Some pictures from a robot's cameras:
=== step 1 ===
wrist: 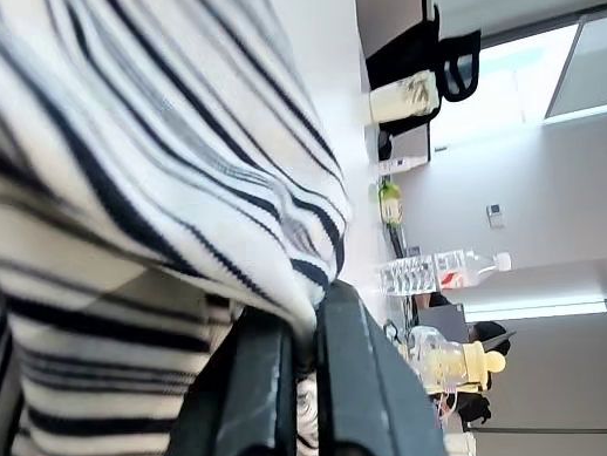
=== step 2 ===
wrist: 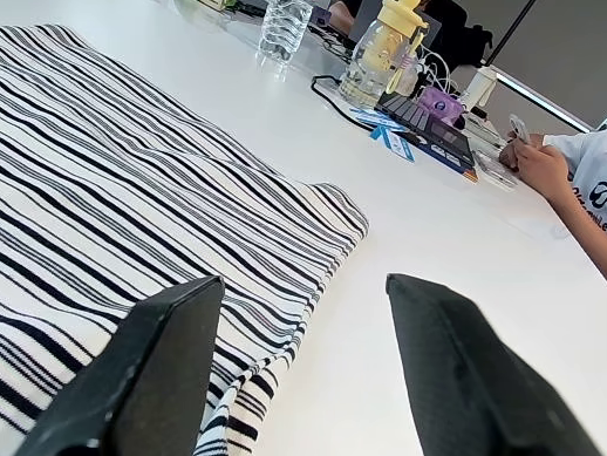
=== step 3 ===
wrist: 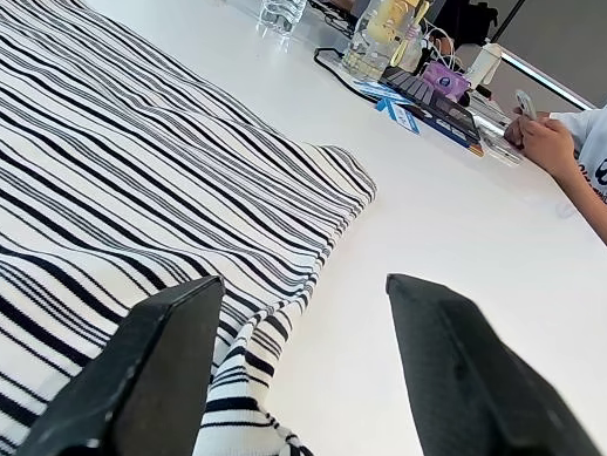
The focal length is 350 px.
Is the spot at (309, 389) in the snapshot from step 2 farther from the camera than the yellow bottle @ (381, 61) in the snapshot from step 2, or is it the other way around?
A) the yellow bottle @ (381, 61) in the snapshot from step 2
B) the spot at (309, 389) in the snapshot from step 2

A) the yellow bottle @ (381, 61) in the snapshot from step 2

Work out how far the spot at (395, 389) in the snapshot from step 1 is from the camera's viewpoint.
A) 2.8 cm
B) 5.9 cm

B) 5.9 cm

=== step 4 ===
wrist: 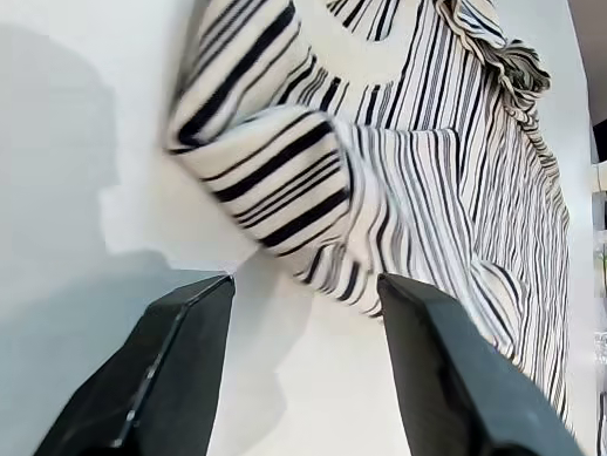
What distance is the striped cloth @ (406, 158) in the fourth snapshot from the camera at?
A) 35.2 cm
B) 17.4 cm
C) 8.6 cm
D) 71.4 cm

B) 17.4 cm

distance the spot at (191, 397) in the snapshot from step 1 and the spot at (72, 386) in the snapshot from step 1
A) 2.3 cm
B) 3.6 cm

B) 3.6 cm

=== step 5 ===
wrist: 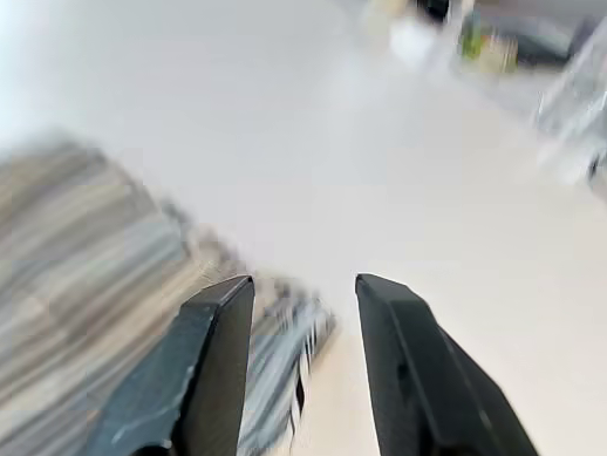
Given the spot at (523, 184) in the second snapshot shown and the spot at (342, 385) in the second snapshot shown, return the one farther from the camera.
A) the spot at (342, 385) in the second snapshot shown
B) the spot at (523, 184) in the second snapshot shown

B) the spot at (523, 184) in the second snapshot shown

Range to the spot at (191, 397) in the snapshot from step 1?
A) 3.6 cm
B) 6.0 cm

B) 6.0 cm

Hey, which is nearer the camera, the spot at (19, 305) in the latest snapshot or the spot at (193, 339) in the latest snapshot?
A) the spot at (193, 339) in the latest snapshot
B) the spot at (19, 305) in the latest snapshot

A) the spot at (193, 339) in the latest snapshot

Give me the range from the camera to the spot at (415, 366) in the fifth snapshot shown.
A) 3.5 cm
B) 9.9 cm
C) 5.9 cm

C) 5.9 cm

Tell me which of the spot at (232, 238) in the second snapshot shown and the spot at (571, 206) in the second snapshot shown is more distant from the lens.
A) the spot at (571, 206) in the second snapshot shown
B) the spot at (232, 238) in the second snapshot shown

A) the spot at (571, 206) in the second snapshot shown

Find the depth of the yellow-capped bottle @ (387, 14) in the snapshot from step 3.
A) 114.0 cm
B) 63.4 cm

B) 63.4 cm

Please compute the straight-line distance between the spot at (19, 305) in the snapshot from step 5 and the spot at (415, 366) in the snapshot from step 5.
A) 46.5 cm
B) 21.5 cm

B) 21.5 cm

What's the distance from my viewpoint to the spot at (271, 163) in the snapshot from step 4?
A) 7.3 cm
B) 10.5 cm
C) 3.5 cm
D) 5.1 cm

B) 10.5 cm

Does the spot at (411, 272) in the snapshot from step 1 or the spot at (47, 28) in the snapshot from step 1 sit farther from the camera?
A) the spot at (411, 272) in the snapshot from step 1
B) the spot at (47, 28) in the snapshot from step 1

A) the spot at (411, 272) in the snapshot from step 1

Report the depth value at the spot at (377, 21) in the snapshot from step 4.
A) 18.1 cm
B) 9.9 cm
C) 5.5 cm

A) 18.1 cm

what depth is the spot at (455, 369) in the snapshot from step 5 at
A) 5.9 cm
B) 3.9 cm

A) 5.9 cm

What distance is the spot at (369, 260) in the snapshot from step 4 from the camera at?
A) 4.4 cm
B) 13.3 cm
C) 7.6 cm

B) 13.3 cm

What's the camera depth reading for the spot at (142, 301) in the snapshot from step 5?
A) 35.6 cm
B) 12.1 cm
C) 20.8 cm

C) 20.8 cm

